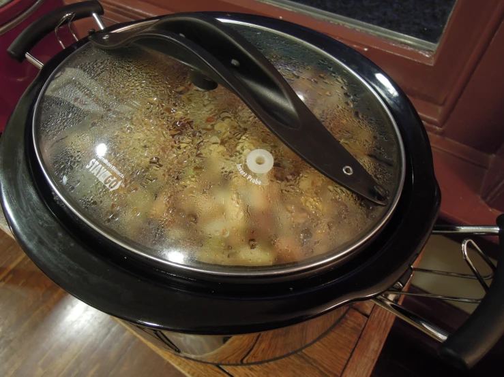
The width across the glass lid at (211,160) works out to 19.5 centimeters.
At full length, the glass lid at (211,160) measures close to 29.0 centimeters.
